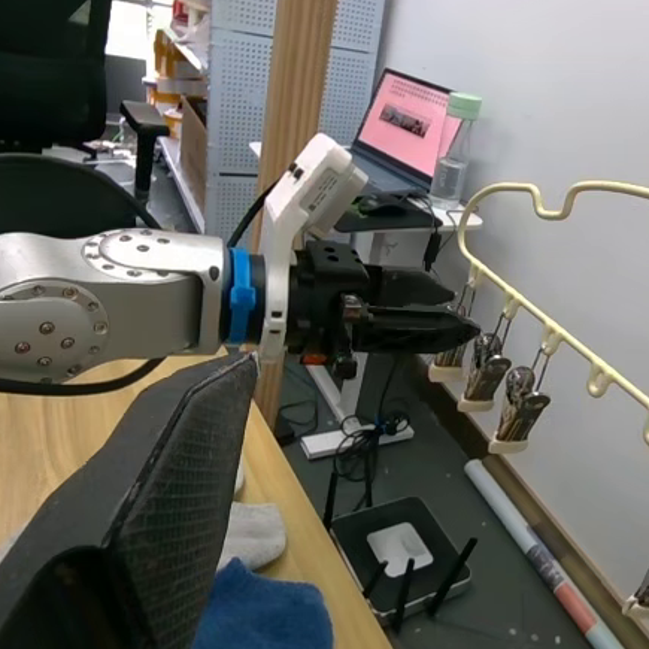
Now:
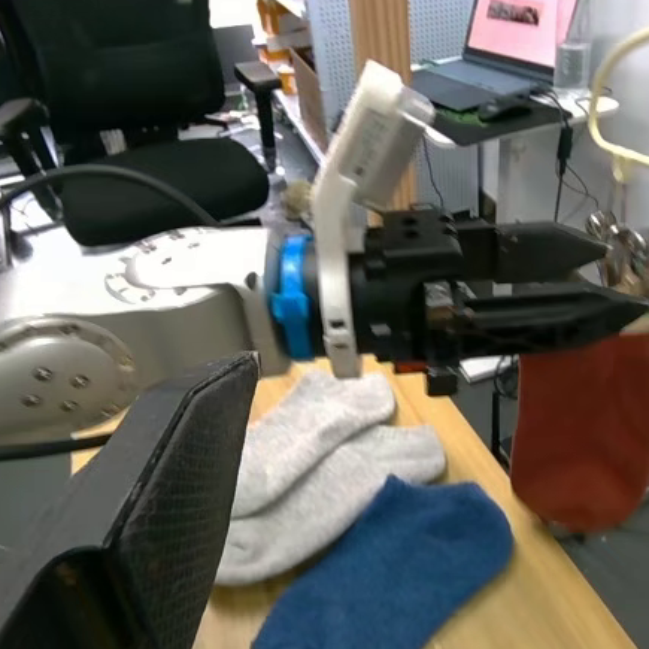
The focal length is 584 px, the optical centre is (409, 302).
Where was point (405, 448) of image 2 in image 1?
[248, 525]
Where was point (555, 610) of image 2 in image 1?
out of view
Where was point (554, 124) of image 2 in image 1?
[425, 228]
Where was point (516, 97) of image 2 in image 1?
[395, 197]
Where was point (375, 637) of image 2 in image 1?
out of view
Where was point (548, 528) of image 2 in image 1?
[373, 614]
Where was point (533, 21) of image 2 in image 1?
[419, 133]
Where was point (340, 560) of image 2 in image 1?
hidden
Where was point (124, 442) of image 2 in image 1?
on the gripper
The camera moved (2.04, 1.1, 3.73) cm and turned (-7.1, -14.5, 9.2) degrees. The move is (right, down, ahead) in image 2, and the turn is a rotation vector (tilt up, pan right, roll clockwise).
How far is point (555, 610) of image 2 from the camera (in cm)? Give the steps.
Match in image 1: out of view, so can't triangulate
Depth ≈ 36.7 cm
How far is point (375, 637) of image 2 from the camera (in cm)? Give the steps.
Match in image 1: out of view, so can't triangulate
Depth ≈ 34.6 cm
